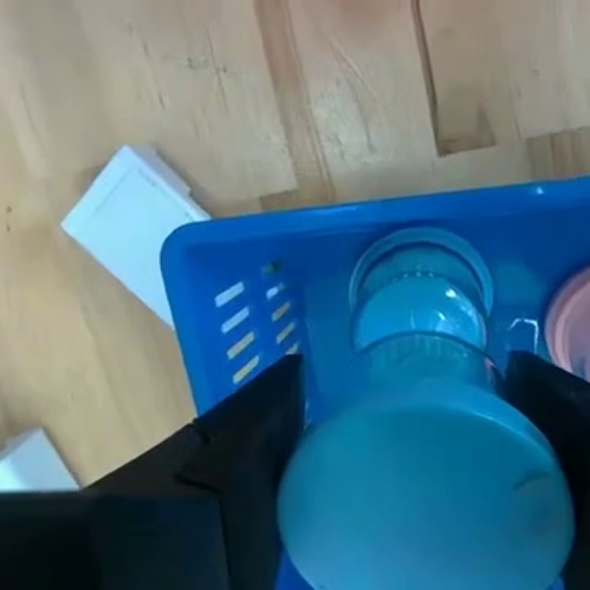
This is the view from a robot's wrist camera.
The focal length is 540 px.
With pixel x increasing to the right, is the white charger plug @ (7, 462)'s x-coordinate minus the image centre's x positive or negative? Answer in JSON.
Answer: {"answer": "negative"}
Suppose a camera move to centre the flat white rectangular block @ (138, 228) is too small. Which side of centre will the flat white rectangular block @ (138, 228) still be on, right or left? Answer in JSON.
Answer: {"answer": "left"}
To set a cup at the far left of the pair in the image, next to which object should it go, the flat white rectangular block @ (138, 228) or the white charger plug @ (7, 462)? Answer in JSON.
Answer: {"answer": "the white charger plug"}
